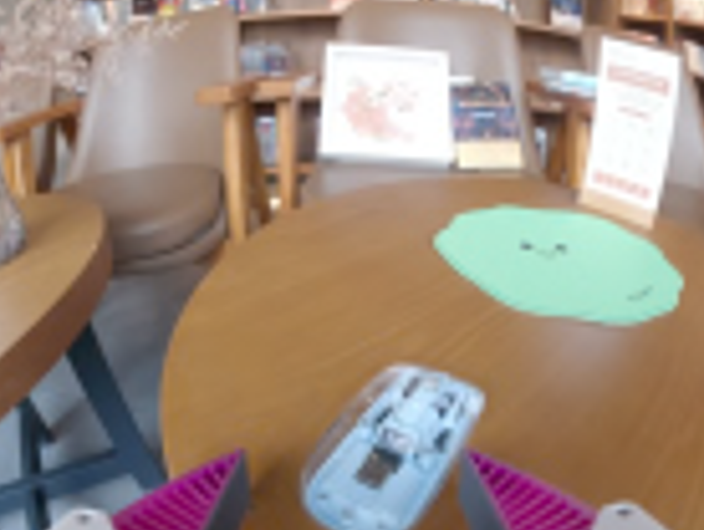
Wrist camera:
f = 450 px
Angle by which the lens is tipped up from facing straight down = 60 degrees
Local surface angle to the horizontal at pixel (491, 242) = 2 degrees
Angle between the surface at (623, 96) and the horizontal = 90 degrees
